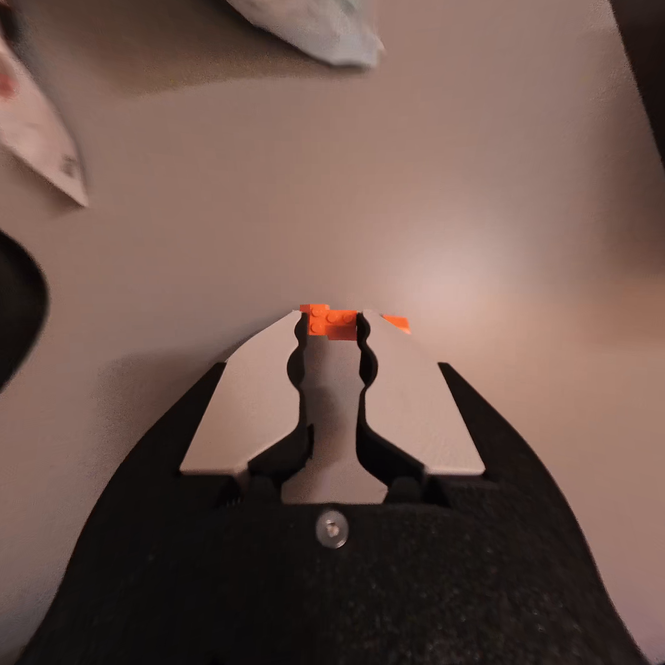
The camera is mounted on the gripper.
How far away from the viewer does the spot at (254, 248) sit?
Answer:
18.3 centimeters
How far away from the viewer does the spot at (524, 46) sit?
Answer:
19.0 centimeters
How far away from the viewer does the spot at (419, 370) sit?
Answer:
9.1 centimeters
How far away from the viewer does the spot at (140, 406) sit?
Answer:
18.0 centimeters
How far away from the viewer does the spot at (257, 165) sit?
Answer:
18.1 centimeters
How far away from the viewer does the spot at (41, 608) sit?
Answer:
17.7 centimeters
